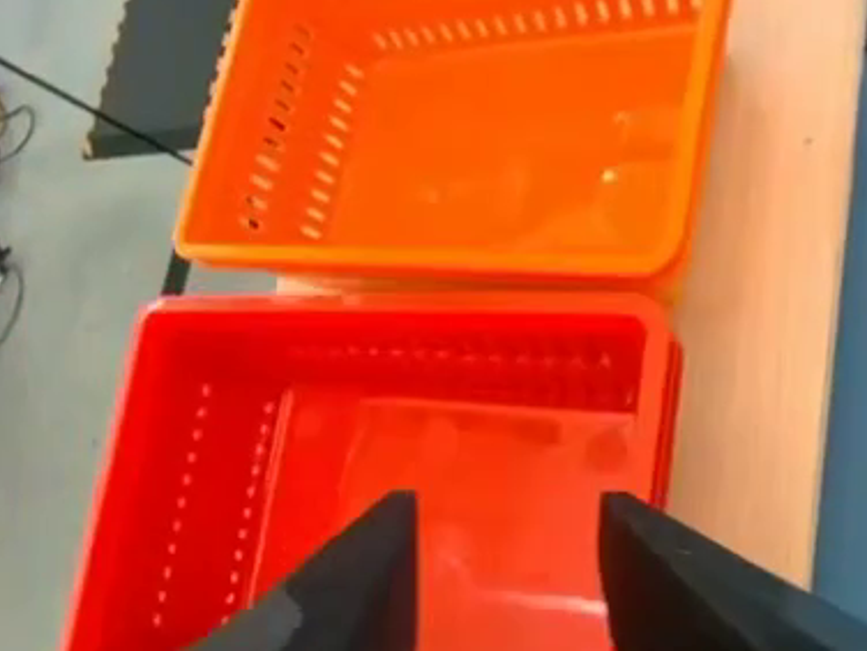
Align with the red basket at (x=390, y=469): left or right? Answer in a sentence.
From the hand's current position, the red basket at (x=390, y=469) is to the left.
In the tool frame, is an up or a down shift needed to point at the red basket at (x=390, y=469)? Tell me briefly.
It's down.
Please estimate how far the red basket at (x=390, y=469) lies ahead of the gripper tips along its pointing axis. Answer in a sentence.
Ignoring sideways offset, the red basket at (x=390, y=469) is ahead of the fingertips along the gripper's axis by 111 millimetres.
